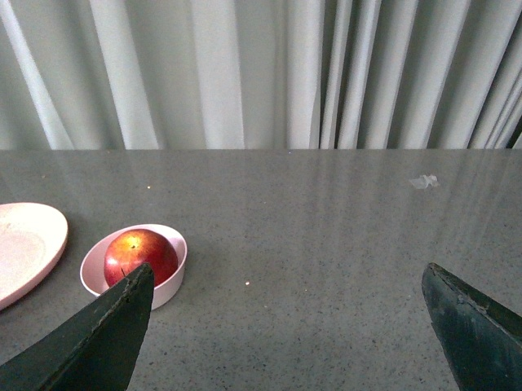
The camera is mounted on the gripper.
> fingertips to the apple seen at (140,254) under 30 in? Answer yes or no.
yes
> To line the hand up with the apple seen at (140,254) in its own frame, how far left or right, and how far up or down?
left: 5.3 in, down: 5.9 in
